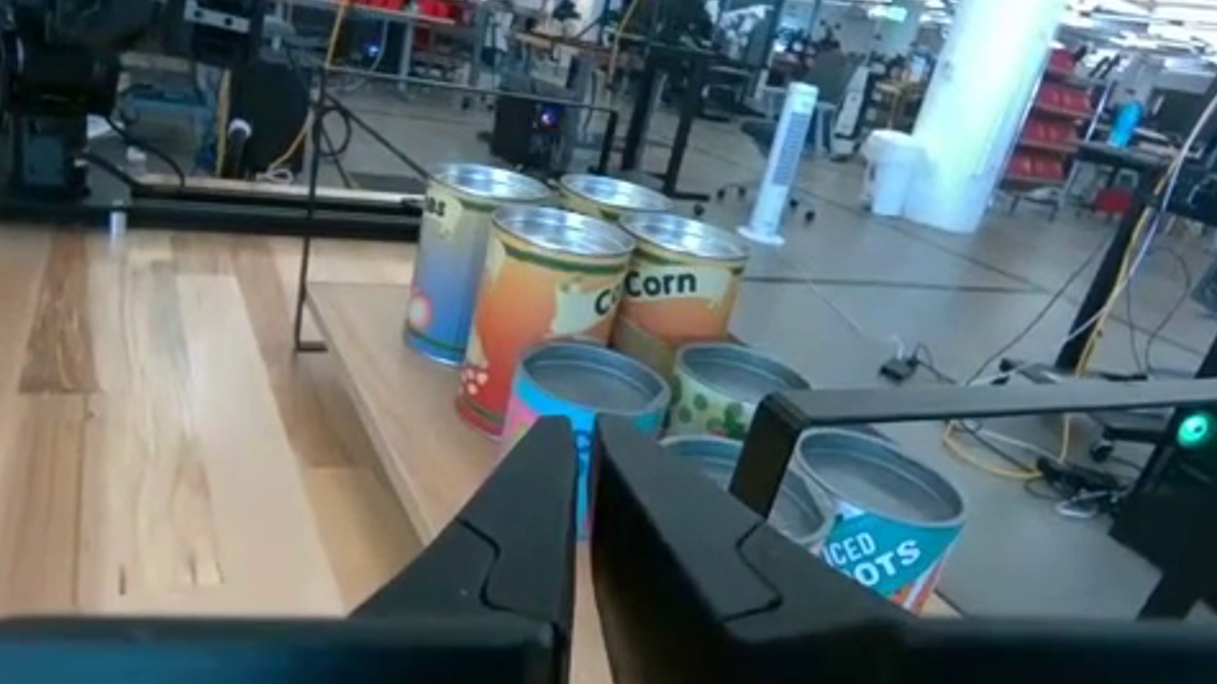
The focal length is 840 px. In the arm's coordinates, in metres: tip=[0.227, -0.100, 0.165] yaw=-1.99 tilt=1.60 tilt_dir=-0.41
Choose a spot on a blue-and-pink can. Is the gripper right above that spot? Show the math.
Blue-and-pink can: at (580, 382)
Where the gripper would land: below the image
Error right in the image ≈ 0.039 m
Error up in the image ≈ 0.227 m
Image right, in the arm's axes = (cos(yaw), sin(yaw)) = (cos(-1.99), sin(-1.99)) = (-0.407, -0.913)
Image up, in the arm's axes = (-sin(yaw), cos(yaw)) = (0.913, -0.407)
Move = error right × image right + error up × image up = 0.039 × (-0.407, -0.913) + 0.227 × (0.913, -0.407) = (0.191, -0.128) m
Target = tip + move = (0.227, -0.100) + (0.191, -0.128) = (0.418, -0.228) m
Length of the move = √(0.191² + (-0.128)²) = 0.230 m
Lined up (within 0.02 m)? 0.230 ≥ 0.02, so no
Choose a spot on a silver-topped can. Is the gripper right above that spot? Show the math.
Silver-topped can: at (472, 190)
Where the gripper would land: below the image
Error right in the image ≈ -0.020 m
Error up in the image ≈ 0.346 m
Image right, in the arm's axes = (cos(yaw), sin(yaw)) = (cos(-1.99), sin(-1.99)) = (-0.407, -0.913)
Image up, in the arm's axes = (-sin(yaw), cos(yaw)) = (0.913, -0.407)
Move = error right × image right + error up × image up = -0.020 × (-0.407, -0.913) + 0.346 × (0.913, -0.407) = (0.324, -0.123) m
Target = tip + move = (0.227, -0.100) + (0.324, -0.123) = (0.551, -0.223) m
Length of the move = √(0.324² + (-0.123)²) = 0.347 m
Lined up (within 0.02 m)? 0.347 ≥ 0.02, so no
